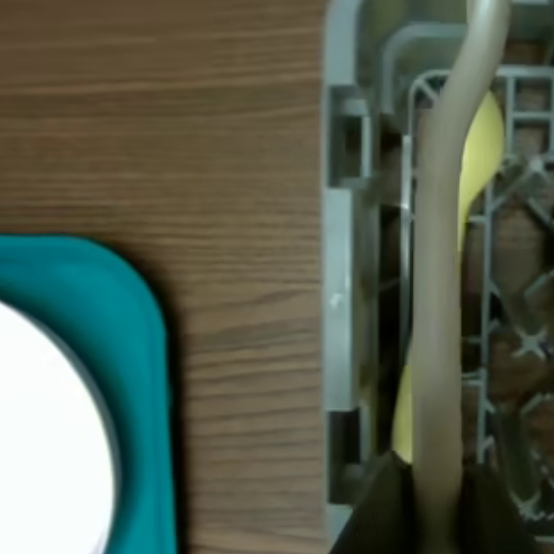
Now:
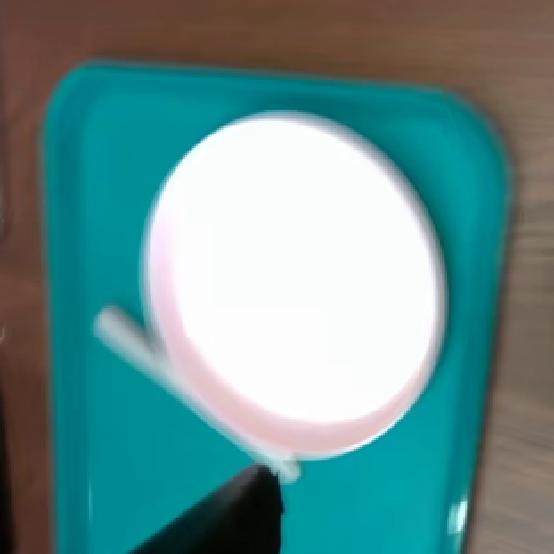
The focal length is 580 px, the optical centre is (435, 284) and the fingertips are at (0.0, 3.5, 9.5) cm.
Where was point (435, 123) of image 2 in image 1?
[83, 269]
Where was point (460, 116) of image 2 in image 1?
[109, 262]
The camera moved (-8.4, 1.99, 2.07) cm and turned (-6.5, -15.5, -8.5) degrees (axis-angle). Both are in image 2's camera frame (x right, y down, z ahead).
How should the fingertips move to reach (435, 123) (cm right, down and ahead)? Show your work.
Same point in image 1: (83, 269)
Lens distortion: small
Corrected for the turn = (83, 269) rotated by (6.5, 15.5, 8.5) degrees = (278, 172)
Disparity in x = 278 - 435 = -157 px
Pixels from centre = 278 - 435 = -157 px
Depth = (focal length · move right - pixels from centre · move ahead) / disparity = (580 · (-8.4) - (-157) · 2.07) / (-157) = (-4872 - (-324.99)) / (-157) = -4547.01 / (-157) = 29.0 cm
Right of the camera = (x - centre x) · depth / focal length = (435 - 435) · 29.0 / 580 = 0.0 cm
Down from the camera = (y - centre y) · depth / focal length = (123 - 284) · 29.0 / 580 = -8.1 cm
From the fingertips = (right, down, depth) - fingertips = (0.0, -8.1, 29.0) - (0.0, 3.5, 9.5) = (0.0, -11.6, 19.5) cm
If I closed now, would that point be between the fingertips? no
